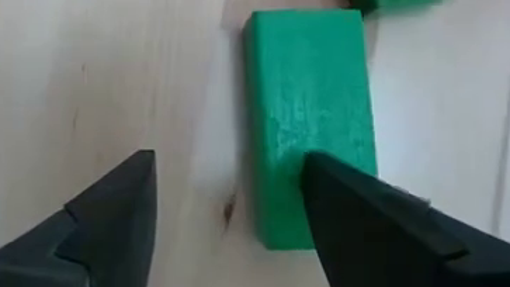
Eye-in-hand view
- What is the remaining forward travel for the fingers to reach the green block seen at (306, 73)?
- 1.4cm
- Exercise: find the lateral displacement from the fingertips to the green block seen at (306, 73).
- 1.8cm right
